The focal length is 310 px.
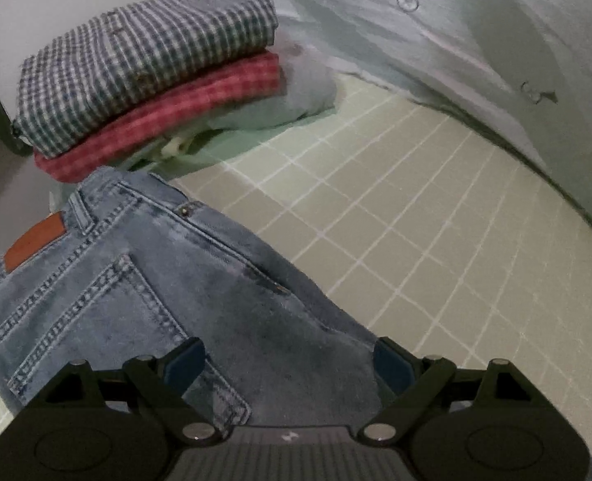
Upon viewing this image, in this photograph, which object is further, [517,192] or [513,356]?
[517,192]

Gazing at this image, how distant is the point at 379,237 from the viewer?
246 millimetres

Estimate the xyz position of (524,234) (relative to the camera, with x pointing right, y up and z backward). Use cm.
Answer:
(23.3, 1.2, -25.2)

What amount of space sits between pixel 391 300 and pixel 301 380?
0.097m

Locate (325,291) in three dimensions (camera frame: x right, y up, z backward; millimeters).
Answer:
(21, -37, -219)

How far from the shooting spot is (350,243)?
0.243m

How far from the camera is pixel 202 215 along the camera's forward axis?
206 mm

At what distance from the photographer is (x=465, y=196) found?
27.6 centimetres

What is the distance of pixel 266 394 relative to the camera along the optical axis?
0.492 feet

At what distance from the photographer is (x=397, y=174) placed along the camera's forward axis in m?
0.289

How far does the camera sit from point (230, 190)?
0.893 ft

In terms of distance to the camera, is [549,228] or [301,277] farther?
[549,228]

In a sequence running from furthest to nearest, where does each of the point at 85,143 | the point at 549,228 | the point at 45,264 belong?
the point at 549,228 → the point at 85,143 → the point at 45,264

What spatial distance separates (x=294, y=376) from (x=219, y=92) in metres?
0.233

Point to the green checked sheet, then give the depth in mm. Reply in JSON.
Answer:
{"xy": [413, 225], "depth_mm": 254}

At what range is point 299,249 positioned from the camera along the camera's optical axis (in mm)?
239

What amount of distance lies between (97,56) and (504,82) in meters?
0.426

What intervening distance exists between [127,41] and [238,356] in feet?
0.884
